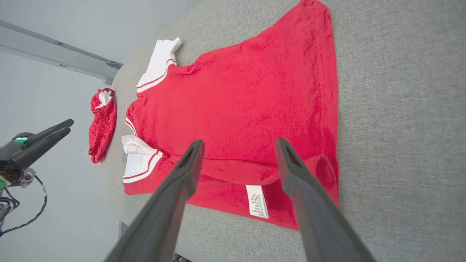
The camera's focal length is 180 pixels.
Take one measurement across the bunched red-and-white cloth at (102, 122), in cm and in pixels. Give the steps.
Actual size ≈ 24.6 cm
Opposite edges: (100, 162), (104, 88)
Size in pixels = sqrt((104 - 100)^2 + (162 - 88)^2) = 74 px
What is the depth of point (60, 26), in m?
0.803
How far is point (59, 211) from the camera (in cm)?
92.5
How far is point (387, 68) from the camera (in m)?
0.153
